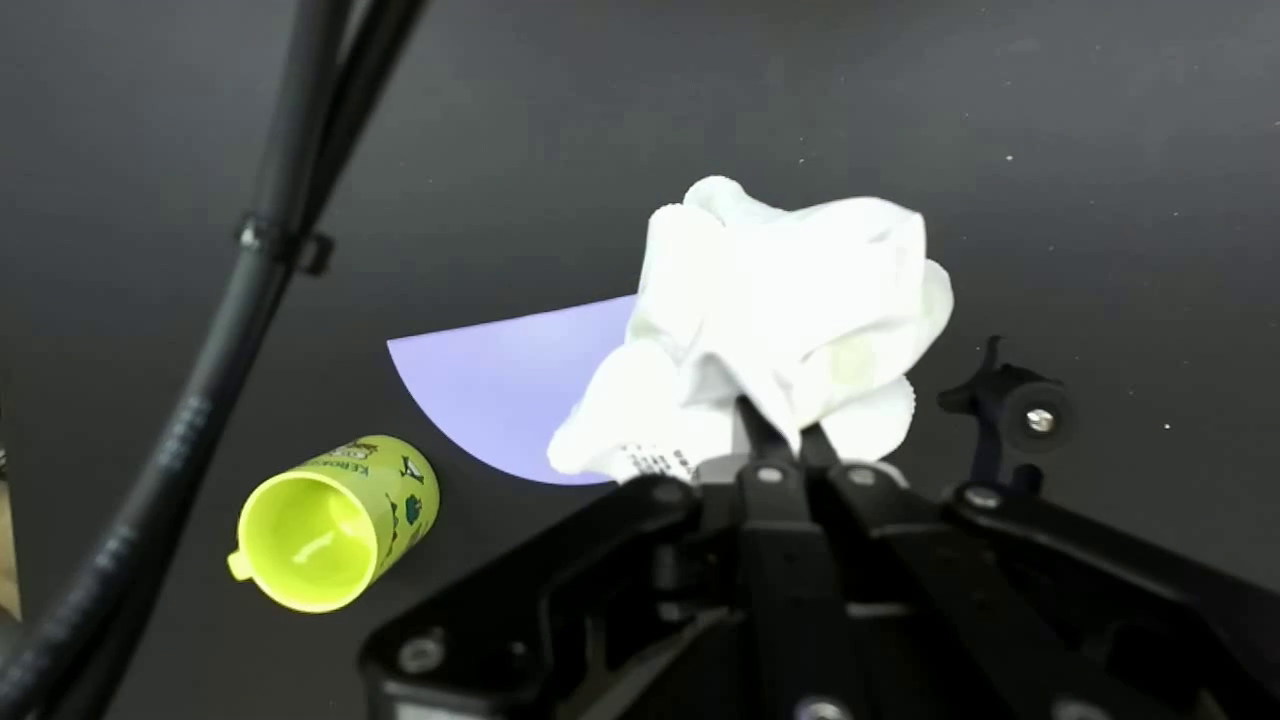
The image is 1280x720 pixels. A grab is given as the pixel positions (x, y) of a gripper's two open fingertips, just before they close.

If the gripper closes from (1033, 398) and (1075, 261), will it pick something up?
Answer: No

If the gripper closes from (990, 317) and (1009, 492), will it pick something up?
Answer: Yes

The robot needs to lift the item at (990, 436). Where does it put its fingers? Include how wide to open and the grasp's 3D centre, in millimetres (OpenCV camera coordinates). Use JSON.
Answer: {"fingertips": [[981, 470], [1024, 340]], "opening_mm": 49, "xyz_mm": [127, 15, 261]}

